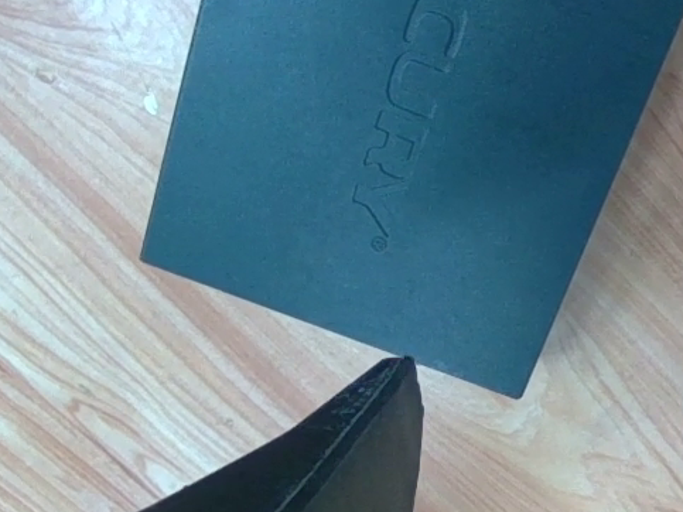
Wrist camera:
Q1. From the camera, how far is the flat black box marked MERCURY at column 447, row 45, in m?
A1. 0.20 meters or so.

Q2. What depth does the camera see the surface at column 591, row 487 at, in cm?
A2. 26 centimeters from the camera.

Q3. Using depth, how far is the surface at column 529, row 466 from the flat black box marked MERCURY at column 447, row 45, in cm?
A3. Around 13 centimeters.

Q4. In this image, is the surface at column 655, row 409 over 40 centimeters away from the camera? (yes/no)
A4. no

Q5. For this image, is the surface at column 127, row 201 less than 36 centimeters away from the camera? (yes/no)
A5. yes

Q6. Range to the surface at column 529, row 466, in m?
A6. About 0.26 meters from the camera.

